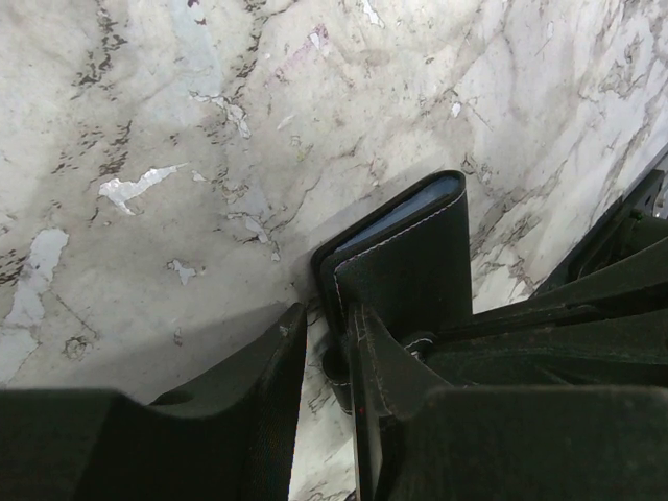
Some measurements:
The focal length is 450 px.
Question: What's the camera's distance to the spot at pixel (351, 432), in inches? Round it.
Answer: 8 in

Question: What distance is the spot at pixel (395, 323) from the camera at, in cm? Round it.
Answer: 17 cm

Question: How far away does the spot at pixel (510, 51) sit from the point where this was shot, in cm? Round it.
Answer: 20 cm

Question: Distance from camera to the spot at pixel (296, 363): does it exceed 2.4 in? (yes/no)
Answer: yes

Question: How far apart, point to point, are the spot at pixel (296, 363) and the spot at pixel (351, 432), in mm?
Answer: 96 mm

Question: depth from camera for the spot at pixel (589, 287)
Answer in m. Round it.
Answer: 0.14 m

